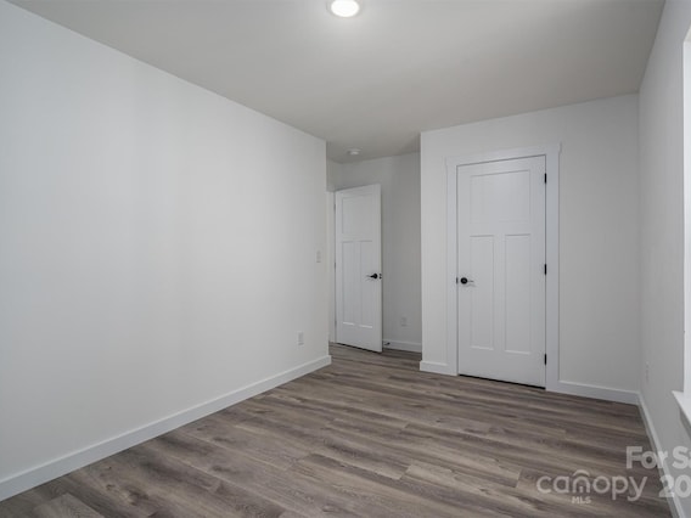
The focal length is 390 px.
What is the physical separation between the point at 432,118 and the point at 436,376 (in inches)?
99.7

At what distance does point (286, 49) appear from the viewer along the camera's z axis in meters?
2.46

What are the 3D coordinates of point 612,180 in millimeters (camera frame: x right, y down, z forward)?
(2216, -651, 3110)

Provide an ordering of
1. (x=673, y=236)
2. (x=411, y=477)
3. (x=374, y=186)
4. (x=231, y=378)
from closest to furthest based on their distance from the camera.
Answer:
(x=673, y=236)
(x=411, y=477)
(x=231, y=378)
(x=374, y=186)

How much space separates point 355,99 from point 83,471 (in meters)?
3.12

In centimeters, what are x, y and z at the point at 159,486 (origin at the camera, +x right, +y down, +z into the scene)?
(-98, 121, 209)

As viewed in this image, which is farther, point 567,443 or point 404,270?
point 404,270

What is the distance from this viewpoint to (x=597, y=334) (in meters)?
3.16

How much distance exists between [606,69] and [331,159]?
11.0 feet

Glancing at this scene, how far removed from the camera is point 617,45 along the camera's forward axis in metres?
2.31

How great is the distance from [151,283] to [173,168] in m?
0.84

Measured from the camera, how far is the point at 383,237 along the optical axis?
5.19m

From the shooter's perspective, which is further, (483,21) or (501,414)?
(501,414)

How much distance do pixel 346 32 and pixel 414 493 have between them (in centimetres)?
255

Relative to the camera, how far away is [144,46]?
2.46m

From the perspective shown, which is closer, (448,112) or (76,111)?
(76,111)

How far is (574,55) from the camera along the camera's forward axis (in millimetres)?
2435

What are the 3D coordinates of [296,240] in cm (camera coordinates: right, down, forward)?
(-50, -19, 401)

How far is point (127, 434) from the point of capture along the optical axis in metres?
2.53

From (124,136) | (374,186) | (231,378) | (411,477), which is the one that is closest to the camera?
(411,477)

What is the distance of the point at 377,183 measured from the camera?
16.9 ft

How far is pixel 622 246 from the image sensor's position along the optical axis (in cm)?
306

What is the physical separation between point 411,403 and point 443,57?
8.51 feet
